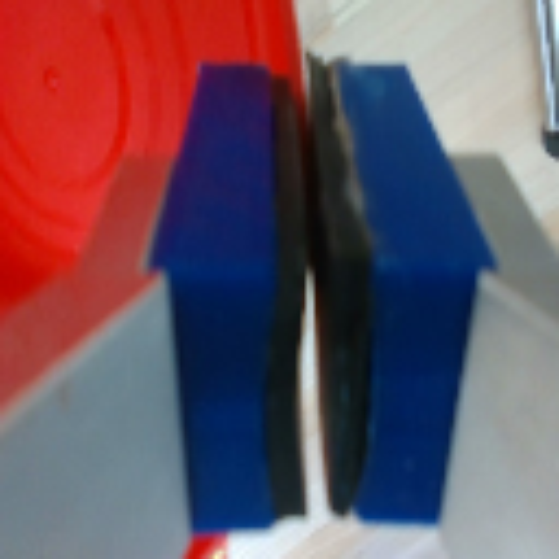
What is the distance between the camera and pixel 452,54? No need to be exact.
Around 388 millimeters

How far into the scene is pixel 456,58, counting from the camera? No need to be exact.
Around 390 millimeters

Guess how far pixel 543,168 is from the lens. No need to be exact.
Around 429 millimeters

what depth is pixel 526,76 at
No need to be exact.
Around 403 millimeters

